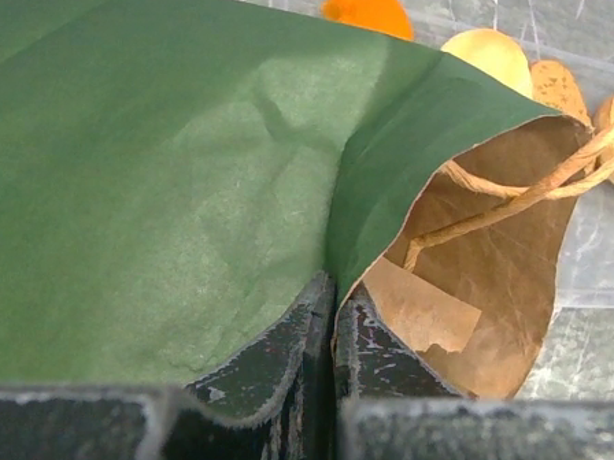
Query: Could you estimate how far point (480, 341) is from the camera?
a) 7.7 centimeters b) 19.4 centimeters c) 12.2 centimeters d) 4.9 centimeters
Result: b
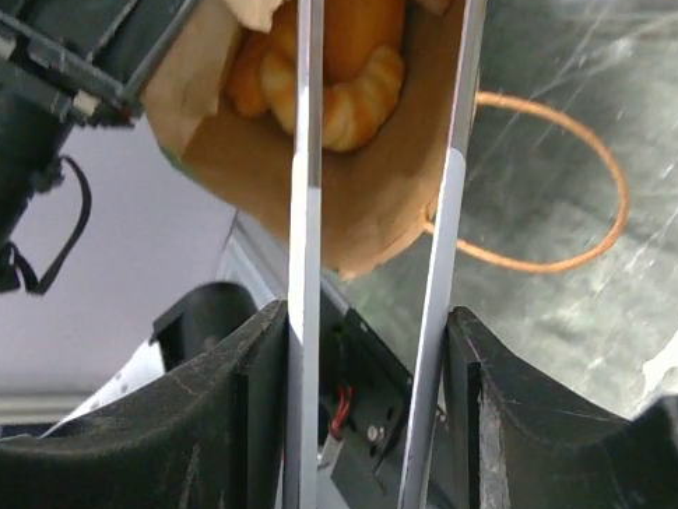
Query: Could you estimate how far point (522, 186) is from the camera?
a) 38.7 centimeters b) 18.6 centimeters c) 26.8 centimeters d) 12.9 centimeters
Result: a
